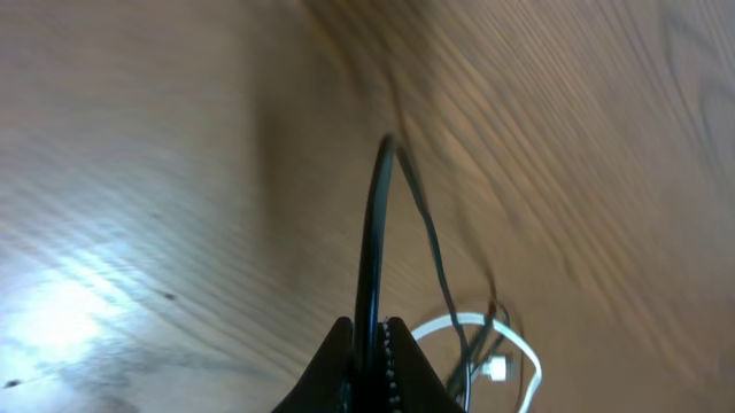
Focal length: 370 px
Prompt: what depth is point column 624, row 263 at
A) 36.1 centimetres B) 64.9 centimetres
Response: A

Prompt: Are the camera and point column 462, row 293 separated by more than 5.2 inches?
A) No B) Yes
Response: B

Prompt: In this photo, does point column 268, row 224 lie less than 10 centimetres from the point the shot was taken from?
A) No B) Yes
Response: A

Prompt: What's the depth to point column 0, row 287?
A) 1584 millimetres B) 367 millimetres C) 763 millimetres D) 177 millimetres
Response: D

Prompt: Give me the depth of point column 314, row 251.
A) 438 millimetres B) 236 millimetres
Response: B

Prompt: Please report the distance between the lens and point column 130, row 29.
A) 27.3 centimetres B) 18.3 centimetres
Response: B

